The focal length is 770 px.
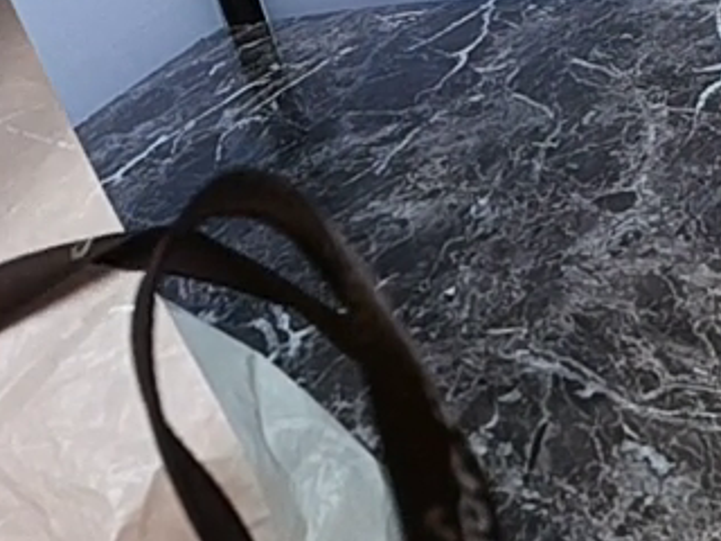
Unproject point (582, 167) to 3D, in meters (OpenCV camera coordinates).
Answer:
(0.094, -0.045, 0.320)

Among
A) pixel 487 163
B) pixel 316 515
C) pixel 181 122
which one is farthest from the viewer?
pixel 181 122

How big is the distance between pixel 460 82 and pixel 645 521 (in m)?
0.313

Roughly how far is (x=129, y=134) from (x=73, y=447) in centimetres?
47.8

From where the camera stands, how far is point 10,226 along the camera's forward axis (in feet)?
0.347

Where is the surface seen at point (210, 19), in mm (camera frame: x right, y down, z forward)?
(-156, -264, 772)

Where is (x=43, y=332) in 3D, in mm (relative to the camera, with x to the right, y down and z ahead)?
(-44, 8, 101)

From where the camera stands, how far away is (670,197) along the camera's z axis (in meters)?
0.285

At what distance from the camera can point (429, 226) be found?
1.030 ft

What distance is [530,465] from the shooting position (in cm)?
20.0

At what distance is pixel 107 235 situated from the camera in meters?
0.106

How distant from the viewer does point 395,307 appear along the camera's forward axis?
27.5cm

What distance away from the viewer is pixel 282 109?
480 mm

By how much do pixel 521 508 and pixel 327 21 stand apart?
1.722ft

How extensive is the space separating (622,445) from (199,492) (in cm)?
13.6

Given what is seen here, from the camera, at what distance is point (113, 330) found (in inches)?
3.99

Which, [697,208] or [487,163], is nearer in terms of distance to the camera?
[697,208]

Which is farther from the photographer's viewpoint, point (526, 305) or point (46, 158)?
point (526, 305)

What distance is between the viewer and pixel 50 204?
10.8 cm

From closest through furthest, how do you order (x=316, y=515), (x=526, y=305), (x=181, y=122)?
1. (x=316, y=515)
2. (x=526, y=305)
3. (x=181, y=122)

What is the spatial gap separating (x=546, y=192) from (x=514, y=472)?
0.144m

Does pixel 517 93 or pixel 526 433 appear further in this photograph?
pixel 517 93
